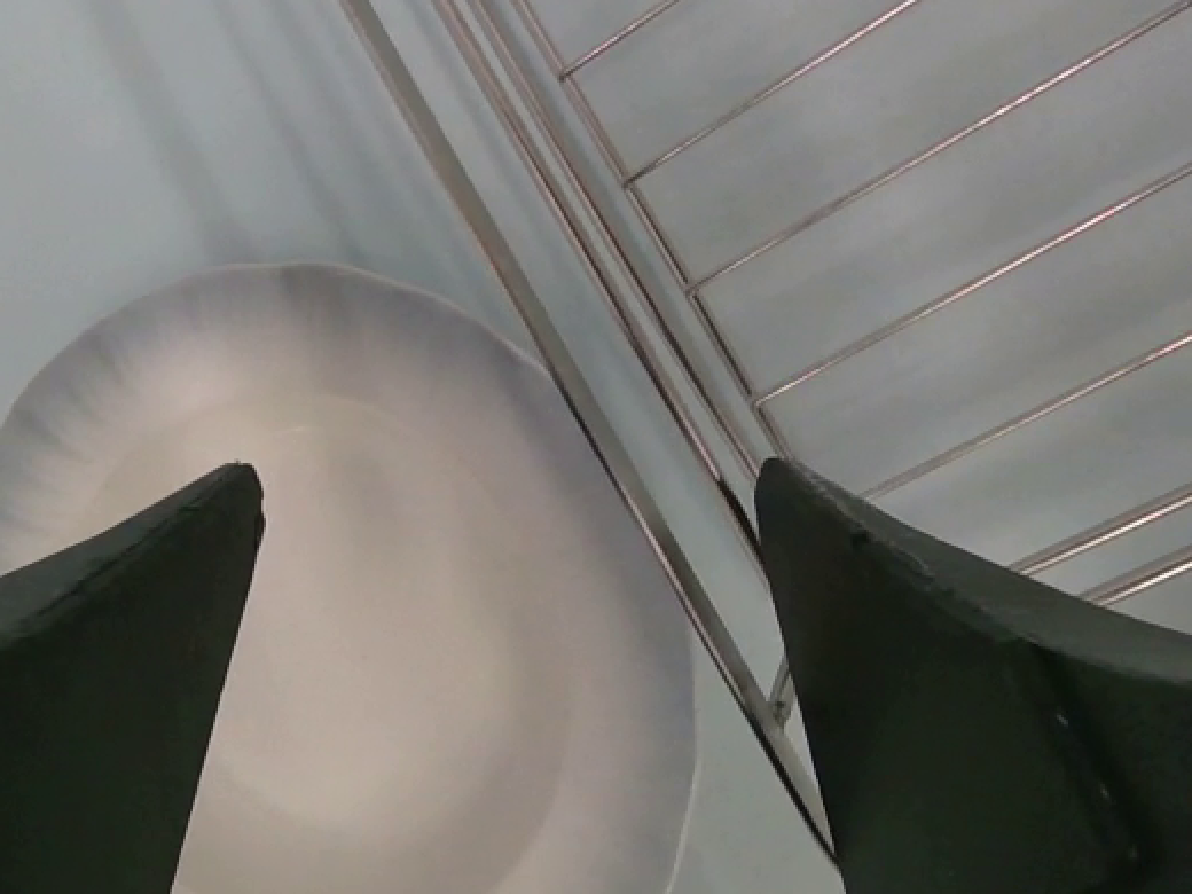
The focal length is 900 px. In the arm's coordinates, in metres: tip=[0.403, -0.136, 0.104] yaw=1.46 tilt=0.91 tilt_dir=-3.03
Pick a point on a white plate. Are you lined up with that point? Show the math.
White plate: at (455, 736)
Spot straight below the gripper: (580, 455)
Offset right in the picture ≈ -0.042 m
Offset up in the picture ≈ -0.080 m
Picture right, in the arm's axes = (cos(yaw), sin(yaw)) = (cos(1.46), sin(1.46)) = (0.111, 0.994)
Picture up, in the arm's axes = (-sin(yaw), cos(yaw)) = (-0.994, 0.111)
Move = offset right · picture right + offset up · picture up = -0.042 · (0.111, 0.994) + (-0.080) · (-0.994, 0.111) = (0.075, -0.051) m
Goal = tip + move = (0.403, -0.136) + (0.075, -0.051) = (0.478, -0.187) m
Length of the move = √(0.075² + (-0.051)²) = 0.091 m
Lined up (within 0.02 m)? 0.091 ≥ 0.02, so no
